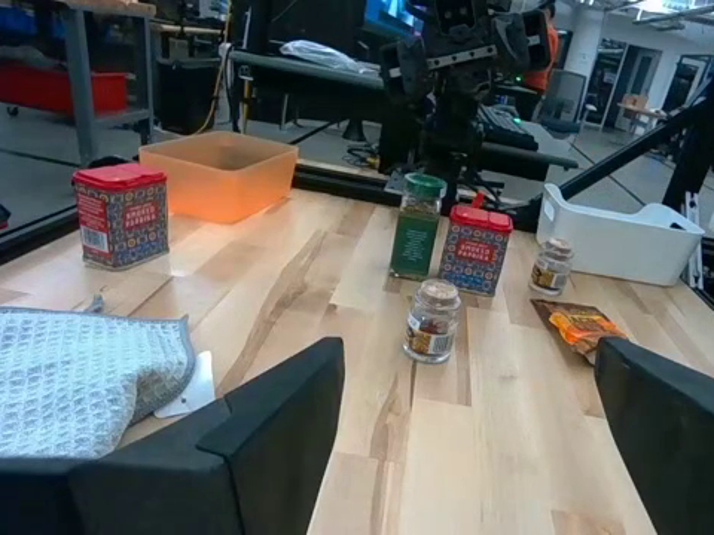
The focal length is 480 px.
Between the shiny orange seasoning-mix packet at [580, 324] and the green cap at [426, 186], which would max() with key set to pixel x return, the green cap at [426, 186] or the shiny orange seasoning-mix packet at [580, 324]? the shiny orange seasoning-mix packet
Suppose a gust pushed the green cap at [426, 186] rightward in the camera's view. Would that bring it nearer to the shiny orange seasoning-mix packet at [580, 324] side to side? yes
